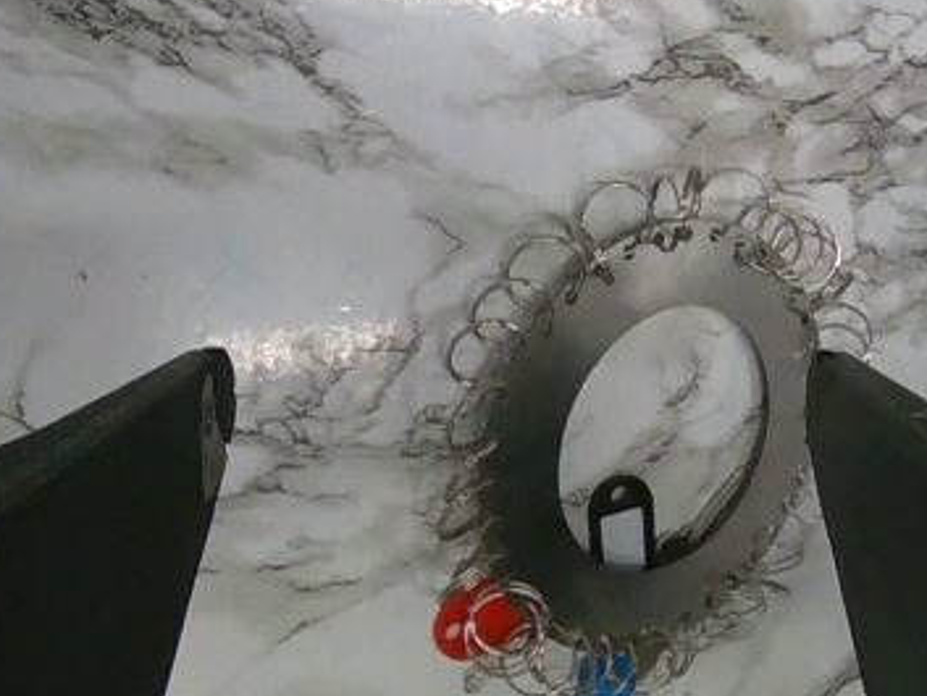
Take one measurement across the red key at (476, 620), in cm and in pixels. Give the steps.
Actual size ≈ 2.5 cm
Endpoints: (441, 652), (506, 594)
Size in pixels = sqrt((506 - 441)^2 + (652 - 594)^2) = 87 px
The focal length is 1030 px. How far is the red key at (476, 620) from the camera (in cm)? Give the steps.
Distance = focal length * actual size / size in pixels = 1030 * 2.5 / 87 = 29.6 cm
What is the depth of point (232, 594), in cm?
25.9
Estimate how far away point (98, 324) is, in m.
0.226
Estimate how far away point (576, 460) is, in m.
0.312
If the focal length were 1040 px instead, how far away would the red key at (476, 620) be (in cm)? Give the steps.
Distance = focal length * actual size / size in pixels = 1040 * 2.5 / 87 = 29.9 cm
